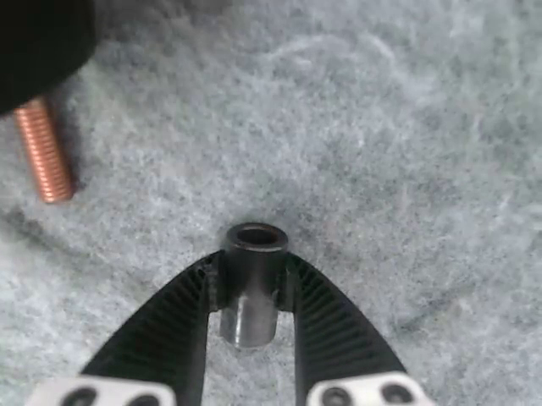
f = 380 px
1. Please give distance of the dark sleeve at <251, 292> from pixel <415, 62>. [mm]
80 mm.
2. is the camera less than 300 mm away from pixel <250, 261>
Return a boolean.
True
3. What's the camera depth reading for the dark sleeve at <251, 292>? [mm]
111 mm.
4. Estimate the camera's range to pixel <415, 62>. [mm]
106 mm.
5. What depth would a depth sensor at the camera report for pixel <102, 250>? [mm]
122 mm.
6. Judging by depth only, is pixel <286, 115> nearer to the viewer than pixel <417, 319>? Return a boolean.
True
